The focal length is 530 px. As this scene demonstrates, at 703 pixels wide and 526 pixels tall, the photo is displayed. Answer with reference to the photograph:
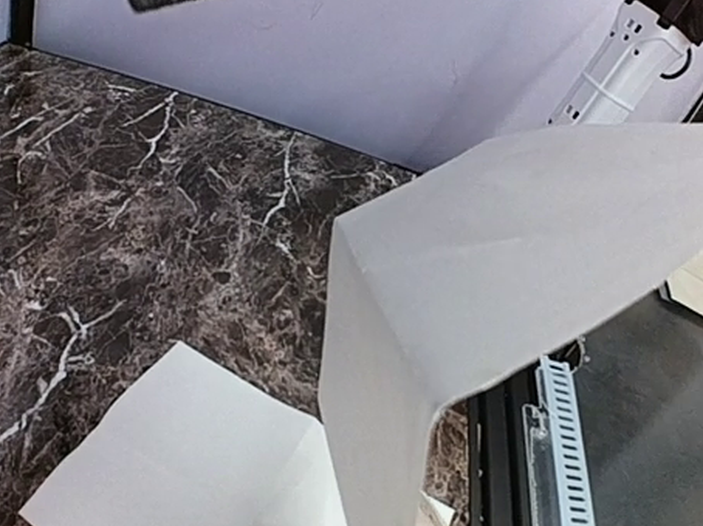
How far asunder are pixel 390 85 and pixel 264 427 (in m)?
0.502

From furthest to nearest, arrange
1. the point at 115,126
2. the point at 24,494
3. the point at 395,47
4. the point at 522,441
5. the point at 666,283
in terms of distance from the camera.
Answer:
the point at 666,283, the point at 395,47, the point at 115,126, the point at 522,441, the point at 24,494

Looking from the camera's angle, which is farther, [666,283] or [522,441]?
[666,283]

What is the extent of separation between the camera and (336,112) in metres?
0.736

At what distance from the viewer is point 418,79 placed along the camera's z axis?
2.264ft

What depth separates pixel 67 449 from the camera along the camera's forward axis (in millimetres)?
312

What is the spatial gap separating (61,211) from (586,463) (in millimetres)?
551

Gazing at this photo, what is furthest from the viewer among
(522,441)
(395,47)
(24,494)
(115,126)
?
(395,47)

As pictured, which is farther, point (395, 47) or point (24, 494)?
point (395, 47)

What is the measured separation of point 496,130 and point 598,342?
32.9cm

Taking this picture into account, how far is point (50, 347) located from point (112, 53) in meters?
0.535

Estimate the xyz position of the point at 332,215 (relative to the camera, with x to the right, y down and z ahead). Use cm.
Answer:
(-2.1, -5.2, 58.4)

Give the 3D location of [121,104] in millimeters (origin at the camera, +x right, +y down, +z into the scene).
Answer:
(-290, -198, 607)

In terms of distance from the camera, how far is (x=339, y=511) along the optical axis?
1.132 ft

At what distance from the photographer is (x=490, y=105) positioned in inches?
27.48

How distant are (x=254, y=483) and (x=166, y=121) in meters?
0.448

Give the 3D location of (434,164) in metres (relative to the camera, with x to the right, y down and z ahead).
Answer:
(0.121, -0.145, 0.768)

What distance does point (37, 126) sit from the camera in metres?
0.529

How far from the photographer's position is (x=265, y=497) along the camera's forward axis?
0.336 metres

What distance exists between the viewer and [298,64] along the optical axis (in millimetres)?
697

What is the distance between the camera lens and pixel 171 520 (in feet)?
0.996

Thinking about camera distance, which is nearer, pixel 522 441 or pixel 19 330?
pixel 19 330

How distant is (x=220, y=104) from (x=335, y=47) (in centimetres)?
17.1
